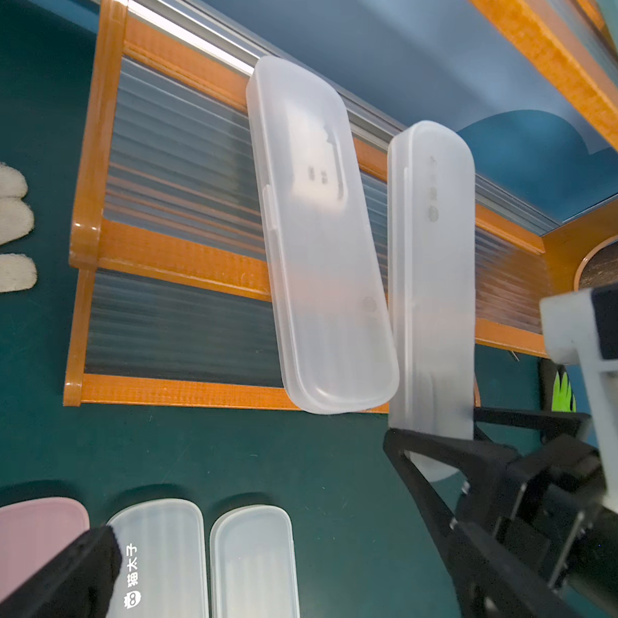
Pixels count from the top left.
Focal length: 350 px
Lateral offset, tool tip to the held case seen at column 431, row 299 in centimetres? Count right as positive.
+9.5
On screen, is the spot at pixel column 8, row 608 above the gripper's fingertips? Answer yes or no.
no
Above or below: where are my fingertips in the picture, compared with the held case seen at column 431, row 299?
below
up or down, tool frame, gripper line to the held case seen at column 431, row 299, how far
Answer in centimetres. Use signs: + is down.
-0.6
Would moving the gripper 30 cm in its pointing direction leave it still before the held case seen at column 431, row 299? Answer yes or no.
no
